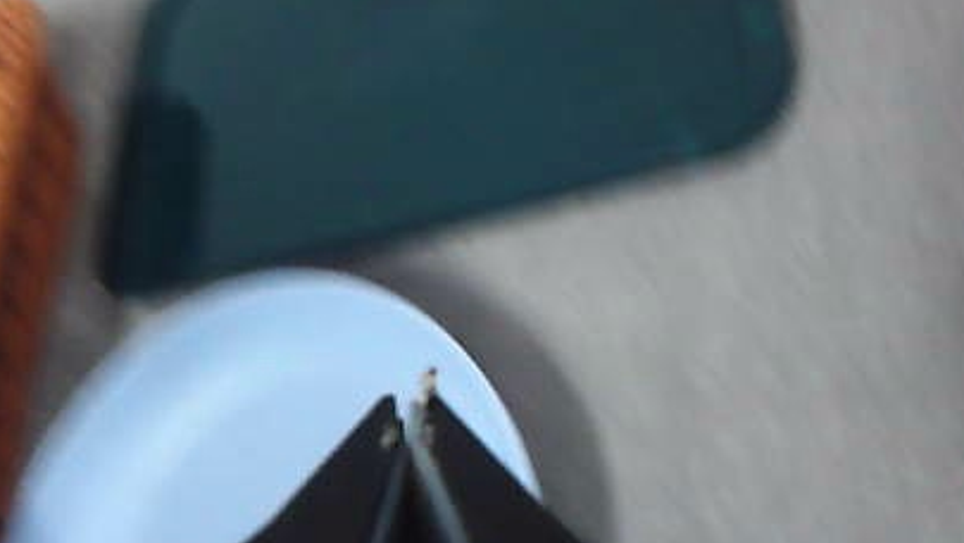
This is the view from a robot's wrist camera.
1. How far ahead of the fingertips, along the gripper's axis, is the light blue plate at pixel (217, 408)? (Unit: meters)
0.219 meters
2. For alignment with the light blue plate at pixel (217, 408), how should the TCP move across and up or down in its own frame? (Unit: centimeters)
6.7 centimeters to the left, then 12.5 centimeters down
